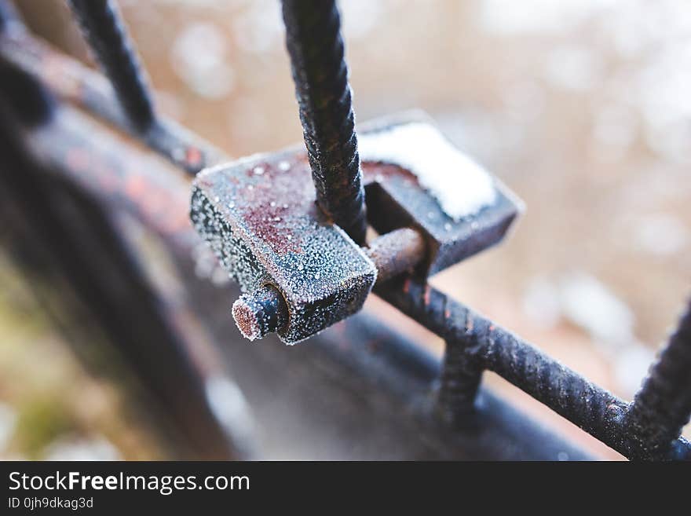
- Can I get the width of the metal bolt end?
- 0.4 inches
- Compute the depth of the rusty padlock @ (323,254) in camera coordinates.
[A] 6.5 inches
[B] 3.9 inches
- [A]
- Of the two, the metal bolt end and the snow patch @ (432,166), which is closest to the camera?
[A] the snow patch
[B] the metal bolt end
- [B]
